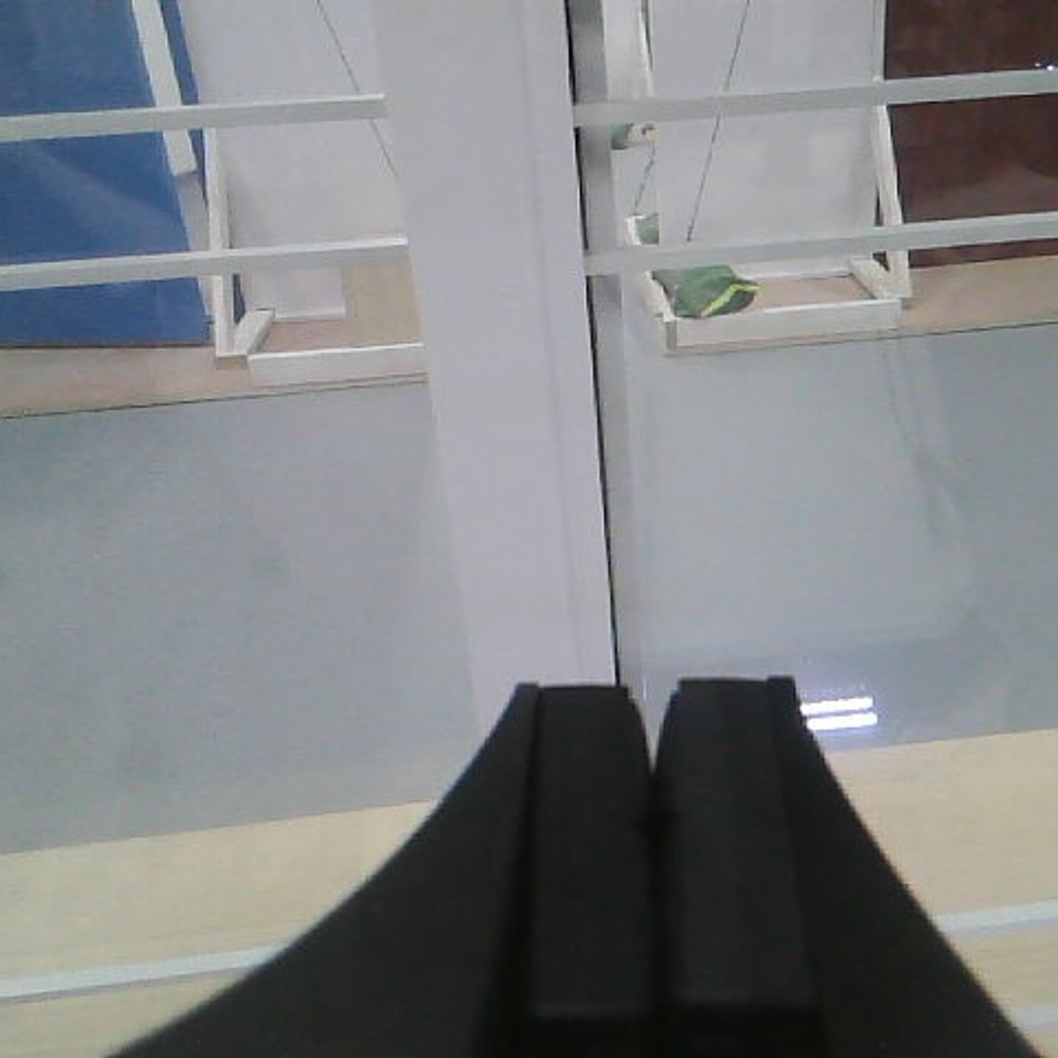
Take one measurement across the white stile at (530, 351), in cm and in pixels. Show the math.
Actual size ≈ 7.5 cm
Endpoints: (426, 365), (590, 344)
Apparent size = √((590 - 426)² + (365 - 344)²) = 165 px
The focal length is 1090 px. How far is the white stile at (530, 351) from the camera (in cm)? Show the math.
Distance = focal length × actual size / apparent size = 1090 × 7.5 / 165 = 49.5 cm
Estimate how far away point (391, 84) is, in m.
0.442
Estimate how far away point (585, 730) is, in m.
0.106
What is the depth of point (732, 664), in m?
0.615
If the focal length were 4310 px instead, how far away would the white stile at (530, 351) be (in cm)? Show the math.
Distance = focal length × actual size / apparent size = 4310 × 7.5 / 165 = 195.9 cm
